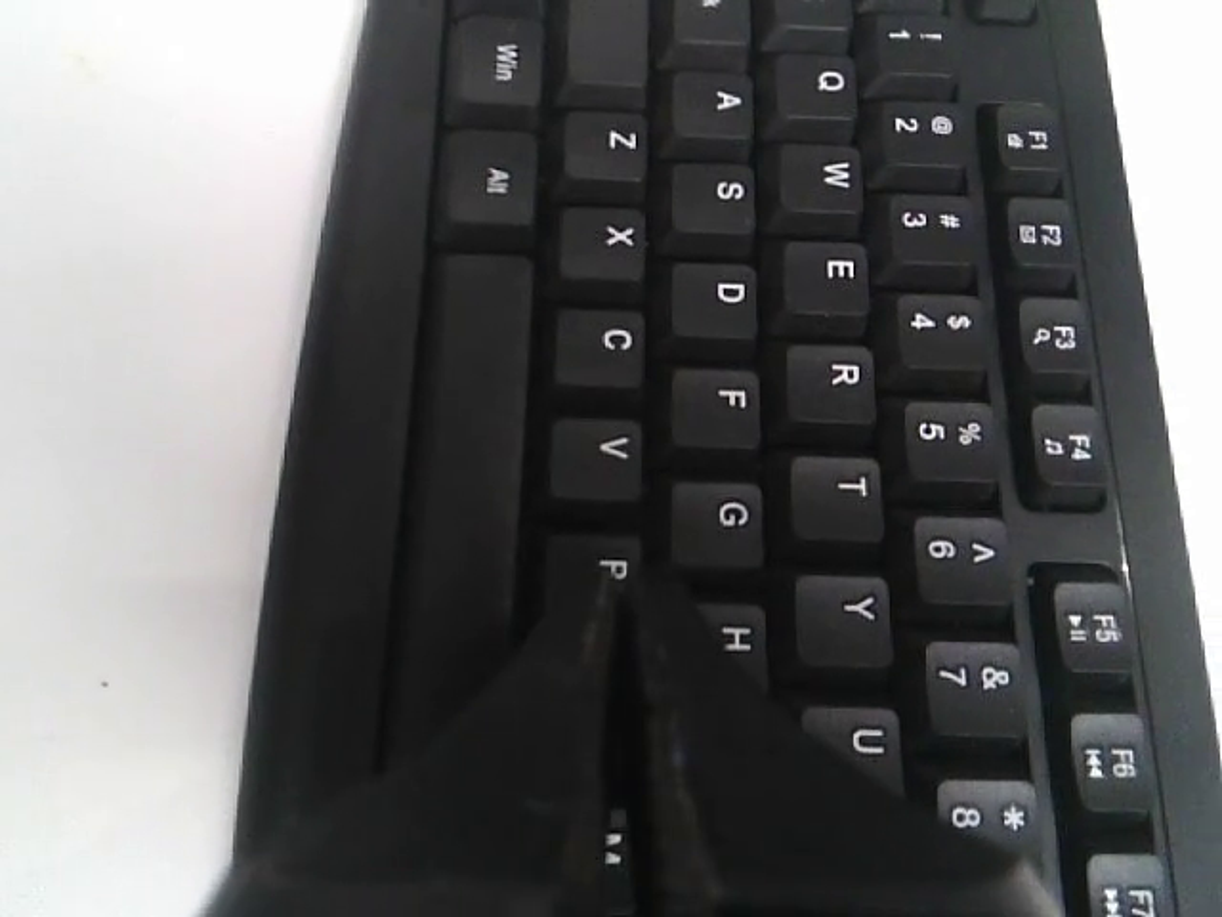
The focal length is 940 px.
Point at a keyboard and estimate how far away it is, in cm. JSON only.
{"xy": [745, 295], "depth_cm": 15.9}
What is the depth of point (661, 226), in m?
0.164
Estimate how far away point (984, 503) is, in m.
0.154
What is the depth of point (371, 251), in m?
0.162
